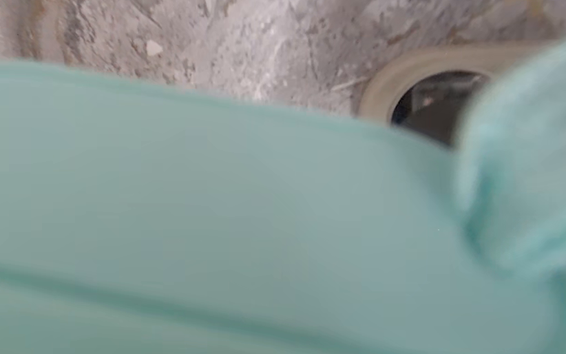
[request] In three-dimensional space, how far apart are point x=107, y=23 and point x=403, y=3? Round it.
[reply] It's about 9 centimeters.
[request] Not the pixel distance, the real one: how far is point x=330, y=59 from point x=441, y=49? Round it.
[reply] It's about 3 centimeters.
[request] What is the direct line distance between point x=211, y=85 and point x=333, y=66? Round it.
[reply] Around 4 centimeters, point to point.
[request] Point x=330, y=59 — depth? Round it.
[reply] About 15 centimeters.
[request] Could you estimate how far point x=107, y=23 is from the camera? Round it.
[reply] Looks like 16 centimeters.
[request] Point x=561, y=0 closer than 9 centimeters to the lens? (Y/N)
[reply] N.
